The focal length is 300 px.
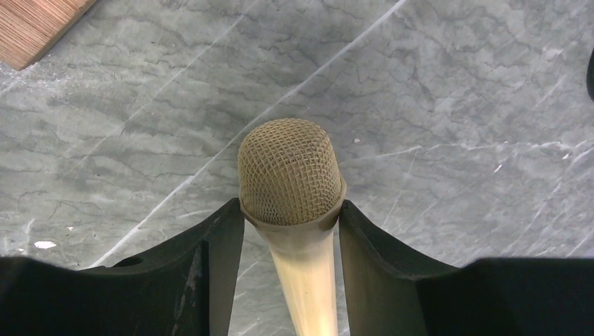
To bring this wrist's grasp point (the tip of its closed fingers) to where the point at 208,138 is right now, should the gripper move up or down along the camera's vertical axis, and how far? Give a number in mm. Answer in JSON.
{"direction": "up", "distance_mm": 33}

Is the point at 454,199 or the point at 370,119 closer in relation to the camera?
the point at 370,119

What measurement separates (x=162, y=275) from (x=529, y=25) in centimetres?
21.8

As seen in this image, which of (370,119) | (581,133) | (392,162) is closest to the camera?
(370,119)

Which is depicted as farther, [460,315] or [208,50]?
[208,50]

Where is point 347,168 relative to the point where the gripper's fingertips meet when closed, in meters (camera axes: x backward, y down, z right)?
(-0.035, -0.018, 0.033)

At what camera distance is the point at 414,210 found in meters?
0.225

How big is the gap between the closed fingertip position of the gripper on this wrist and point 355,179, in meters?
0.058

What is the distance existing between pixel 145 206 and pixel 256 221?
0.231ft

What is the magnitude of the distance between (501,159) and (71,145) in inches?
10.51

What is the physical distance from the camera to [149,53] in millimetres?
123

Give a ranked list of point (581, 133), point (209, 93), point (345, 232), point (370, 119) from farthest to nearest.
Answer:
point (581, 133)
point (370, 119)
point (209, 93)
point (345, 232)

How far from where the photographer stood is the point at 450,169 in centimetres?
21.4

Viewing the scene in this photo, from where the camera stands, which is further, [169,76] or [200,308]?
[169,76]

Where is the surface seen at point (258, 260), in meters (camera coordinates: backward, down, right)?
(-0.202, 0.062, -0.029)

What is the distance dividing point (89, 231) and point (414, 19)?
19.6cm

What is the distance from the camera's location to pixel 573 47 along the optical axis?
0.190 m

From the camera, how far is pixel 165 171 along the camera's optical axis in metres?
0.151

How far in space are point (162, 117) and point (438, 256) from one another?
24.7cm

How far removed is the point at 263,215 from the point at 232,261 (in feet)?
0.070

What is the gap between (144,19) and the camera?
0.382 ft

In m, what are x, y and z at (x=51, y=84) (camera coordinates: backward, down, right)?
(-0.118, -0.032, -0.099)

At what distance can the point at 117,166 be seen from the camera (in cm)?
14.2

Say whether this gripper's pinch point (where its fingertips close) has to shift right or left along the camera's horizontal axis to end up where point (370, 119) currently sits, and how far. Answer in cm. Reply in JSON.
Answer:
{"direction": "right", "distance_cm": 4.4}

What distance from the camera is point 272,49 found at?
5.38 inches

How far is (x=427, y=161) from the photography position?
0.666 feet

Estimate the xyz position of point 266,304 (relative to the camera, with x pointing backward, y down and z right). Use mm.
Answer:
(-229, 105, -27)
